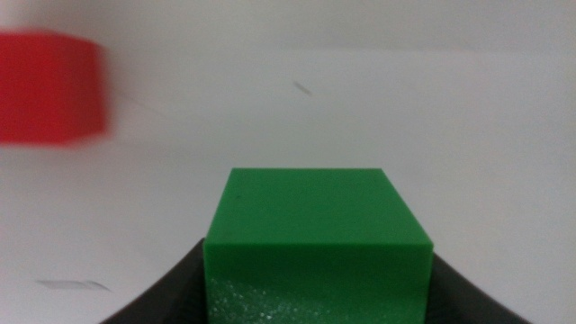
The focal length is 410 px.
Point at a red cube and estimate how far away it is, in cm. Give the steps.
Location: (50, 87)
Edge pixels: (54, 31), (54, 146)
Span in the image = 146 - 31 = 115 px
True span ≈ 4.7 cm
Depth = focal length × true span / span in the image = 410 × 4.7 / 115 = 16.8 cm
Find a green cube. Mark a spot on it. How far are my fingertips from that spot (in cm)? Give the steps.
Where the fingertips would meet: at (310, 269), depth ≈ 11.9 cm
Green cube: at (317, 243), depth ≈ 10.1 cm
Ahead = object depth - fingertip depth = 10.1 - 11.9 = -1.8 cm
Right of the fingertips ≈ 0.1 cm
Down from the fingertips ≈ -1.1 cm
Straight-line distance = √(ahead² + right² + down²) = √((-1.8)² + 0.1² + (-1.1)²) = 2.1 cm
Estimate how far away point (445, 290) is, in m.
0.088
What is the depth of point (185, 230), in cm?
25.3
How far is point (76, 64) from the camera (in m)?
0.191
